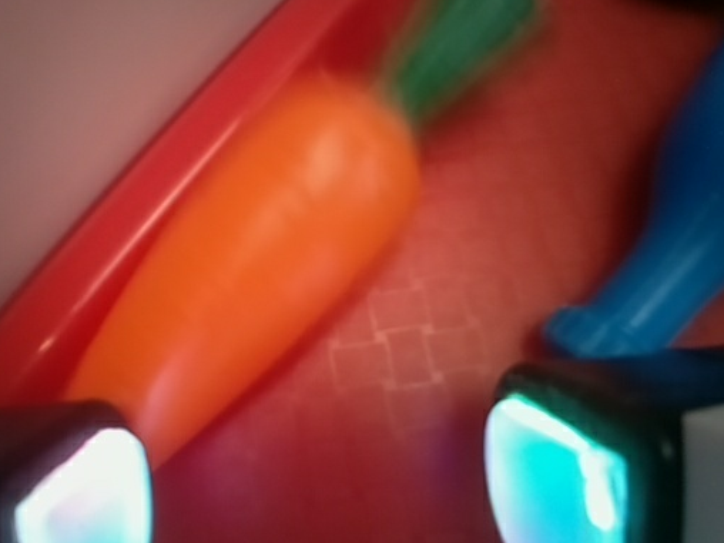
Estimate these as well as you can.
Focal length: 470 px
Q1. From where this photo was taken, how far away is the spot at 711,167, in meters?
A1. Roughly 0.069 meters from the viewpoint.

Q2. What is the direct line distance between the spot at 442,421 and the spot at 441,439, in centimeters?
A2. The distance is about 0.3 centimeters.

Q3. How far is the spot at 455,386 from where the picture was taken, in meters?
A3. It's 0.076 meters away.

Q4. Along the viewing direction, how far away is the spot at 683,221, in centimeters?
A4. 7.0 centimeters from the camera.

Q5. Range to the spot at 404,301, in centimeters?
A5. The camera is 7.9 centimeters from the spot at 404,301.

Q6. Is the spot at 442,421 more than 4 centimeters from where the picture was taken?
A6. Yes

